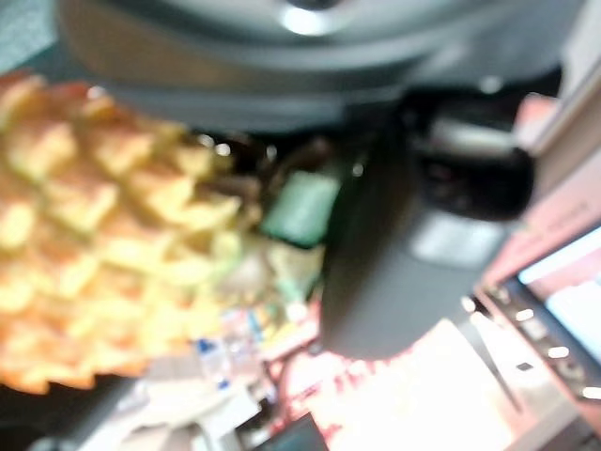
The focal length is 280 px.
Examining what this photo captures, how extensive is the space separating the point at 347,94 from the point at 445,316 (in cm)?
5.6

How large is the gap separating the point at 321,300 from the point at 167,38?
0.261 feet

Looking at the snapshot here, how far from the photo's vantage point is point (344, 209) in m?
0.080

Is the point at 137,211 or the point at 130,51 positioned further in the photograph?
the point at 137,211

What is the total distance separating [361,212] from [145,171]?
0.064 meters

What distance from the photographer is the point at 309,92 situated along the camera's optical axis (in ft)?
0.175

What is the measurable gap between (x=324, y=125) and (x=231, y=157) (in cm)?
4.2

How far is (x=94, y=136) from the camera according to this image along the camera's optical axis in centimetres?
8.1

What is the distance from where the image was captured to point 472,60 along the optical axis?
4.8 cm

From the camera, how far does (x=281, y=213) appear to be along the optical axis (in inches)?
3.44

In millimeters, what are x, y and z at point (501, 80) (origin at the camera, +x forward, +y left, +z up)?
(53, -35, 29)

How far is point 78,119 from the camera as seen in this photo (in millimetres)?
81

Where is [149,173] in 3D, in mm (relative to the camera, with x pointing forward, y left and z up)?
(84, 48, 19)

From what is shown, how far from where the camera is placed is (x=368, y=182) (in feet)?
0.220

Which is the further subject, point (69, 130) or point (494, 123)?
point (69, 130)

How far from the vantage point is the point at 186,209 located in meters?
0.089
